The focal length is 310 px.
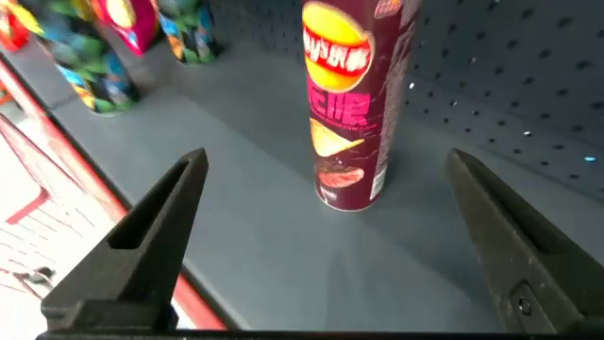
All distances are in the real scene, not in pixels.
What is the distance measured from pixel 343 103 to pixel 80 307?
0.147m

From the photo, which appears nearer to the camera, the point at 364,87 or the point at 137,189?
the point at 364,87

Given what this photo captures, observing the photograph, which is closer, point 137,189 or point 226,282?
point 226,282

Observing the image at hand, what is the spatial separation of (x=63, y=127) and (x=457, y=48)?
461 mm

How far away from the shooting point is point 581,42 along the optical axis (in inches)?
8.75

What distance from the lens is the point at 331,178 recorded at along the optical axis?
0.244 meters

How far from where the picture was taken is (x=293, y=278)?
0.248 m

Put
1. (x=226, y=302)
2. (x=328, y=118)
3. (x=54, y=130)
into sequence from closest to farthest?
1. (x=328, y=118)
2. (x=226, y=302)
3. (x=54, y=130)

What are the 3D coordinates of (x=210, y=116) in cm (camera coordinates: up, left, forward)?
(6.9, 11.2, 38.2)

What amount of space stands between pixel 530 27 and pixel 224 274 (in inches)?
12.17

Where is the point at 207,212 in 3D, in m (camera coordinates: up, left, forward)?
(-0.038, 0.089, 0.292)

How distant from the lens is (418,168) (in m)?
0.311

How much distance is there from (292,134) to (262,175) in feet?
0.216

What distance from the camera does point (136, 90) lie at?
412 millimetres

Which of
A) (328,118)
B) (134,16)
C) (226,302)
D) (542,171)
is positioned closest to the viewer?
(328,118)

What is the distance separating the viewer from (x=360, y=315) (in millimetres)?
228

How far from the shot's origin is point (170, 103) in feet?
1.328

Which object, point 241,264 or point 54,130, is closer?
point 241,264

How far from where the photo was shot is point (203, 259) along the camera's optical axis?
26.1 centimetres

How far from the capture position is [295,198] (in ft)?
0.975

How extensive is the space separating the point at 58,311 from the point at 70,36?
0.364 metres

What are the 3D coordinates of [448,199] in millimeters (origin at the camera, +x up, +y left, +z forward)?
(-26, -138, 288)

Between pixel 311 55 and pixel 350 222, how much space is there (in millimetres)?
163
